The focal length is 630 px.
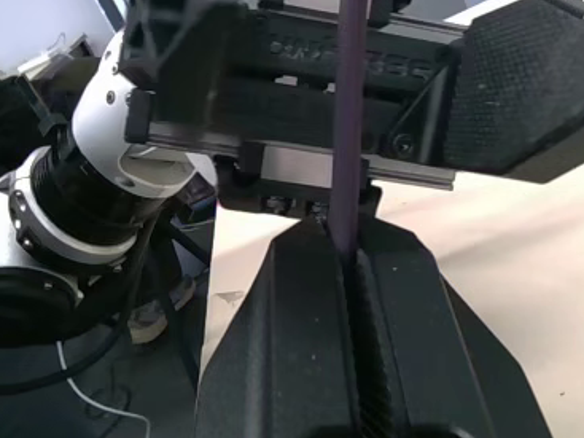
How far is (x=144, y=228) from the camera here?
313 mm

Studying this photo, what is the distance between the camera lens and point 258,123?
0.128 m

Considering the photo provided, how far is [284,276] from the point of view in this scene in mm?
74

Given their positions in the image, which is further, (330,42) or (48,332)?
(48,332)

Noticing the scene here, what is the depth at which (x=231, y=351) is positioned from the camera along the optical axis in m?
0.070

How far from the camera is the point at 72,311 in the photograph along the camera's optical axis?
311 millimetres

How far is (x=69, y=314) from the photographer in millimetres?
311

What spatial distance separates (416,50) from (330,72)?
1.9 cm

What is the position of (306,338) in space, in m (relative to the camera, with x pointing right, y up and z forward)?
(0.001, -0.012, 0.067)

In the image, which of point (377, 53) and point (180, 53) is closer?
point (180, 53)

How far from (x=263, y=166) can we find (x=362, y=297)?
6.6cm

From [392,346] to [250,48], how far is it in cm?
7.6

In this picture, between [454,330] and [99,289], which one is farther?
[99,289]

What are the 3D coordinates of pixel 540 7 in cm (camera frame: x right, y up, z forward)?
(3.7, 3.2, 9.3)

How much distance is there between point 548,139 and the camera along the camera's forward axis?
9.1 centimetres

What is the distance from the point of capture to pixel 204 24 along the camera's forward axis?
9.4 cm

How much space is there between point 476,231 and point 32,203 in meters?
0.222

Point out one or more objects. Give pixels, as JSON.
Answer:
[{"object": "strap", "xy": [350, 29]}]
